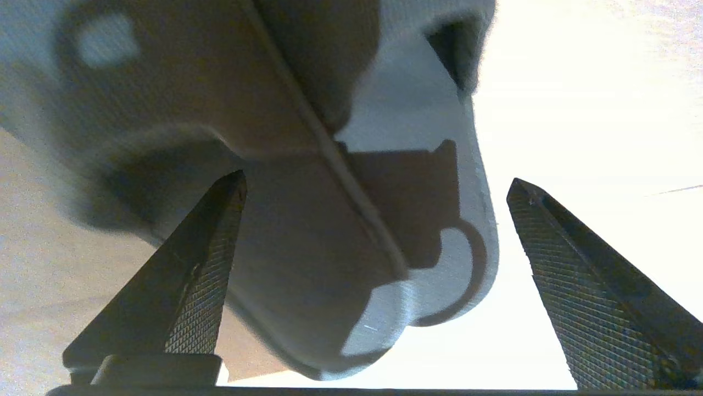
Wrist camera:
Work out how far the point at (373, 227) is from the camera's viewpoint. A rough figure will do. Reply in plain English. Answer: Its depth is about 16 cm.
please estimate depth for the point at (49, 133)
A rough figure will do. Reply in plain English. Answer: Its depth is about 12 cm.
does the point at (193, 102) sit closer to the lens than the point at (380, 198) does
Return a boolean. Answer: True
The point at (58, 175): less than 30 cm from camera? Return a boolean. Answer: True
